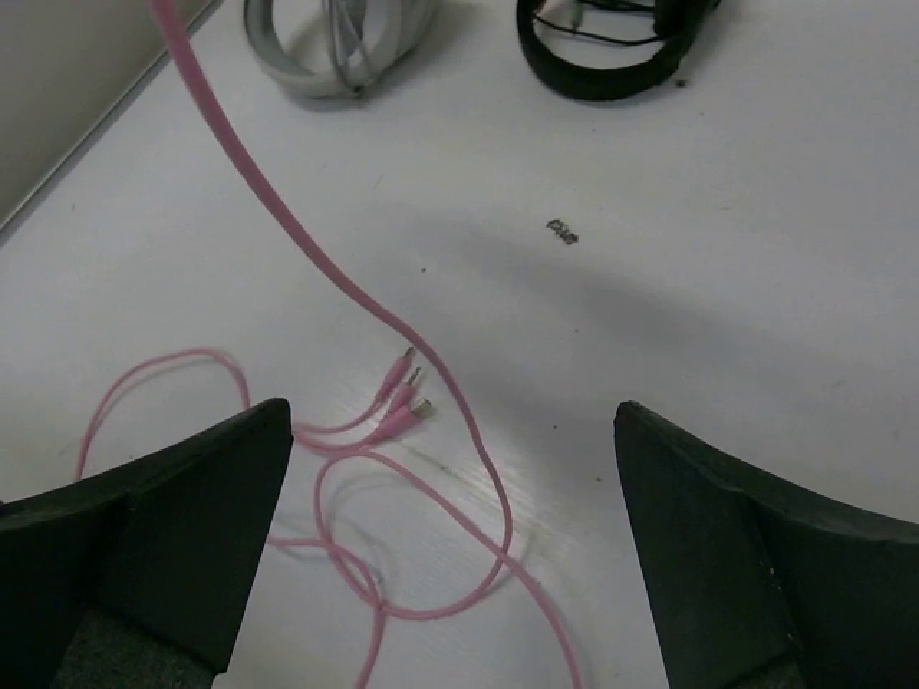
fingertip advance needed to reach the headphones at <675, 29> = 40.4 cm
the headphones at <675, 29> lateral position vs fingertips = right: 16.8 cm
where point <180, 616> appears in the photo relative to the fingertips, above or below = below
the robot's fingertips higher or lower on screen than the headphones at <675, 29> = lower
